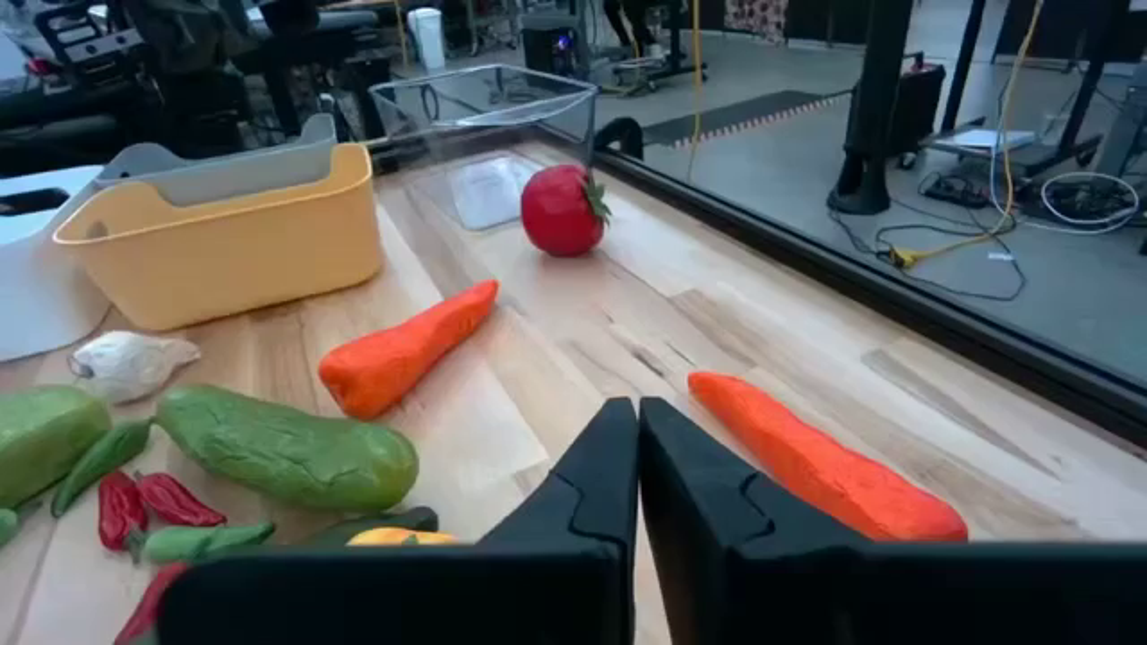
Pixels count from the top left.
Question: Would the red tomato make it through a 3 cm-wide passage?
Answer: No

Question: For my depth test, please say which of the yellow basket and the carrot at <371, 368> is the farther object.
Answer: The yellow basket

